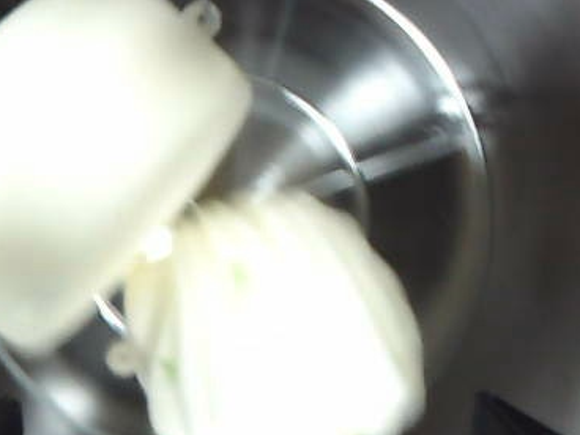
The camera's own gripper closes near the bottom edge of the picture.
Q: what's the in-plane offset to the plain cream block at (63, 148) from the tool tip's line
Use m.
A: About 0.036 m to the left and 0.041 m up.
Q: My fingers vs the ridged shell-shaped bun at (275, 347): how far apart, left to right in m?
A: Just about 0.005 m to the right.
Q: How far must the end effector move forward until its tips are level with the plain cream block at (63, 148) in m?
A: Roughly 0.031 m ahead of the tips.
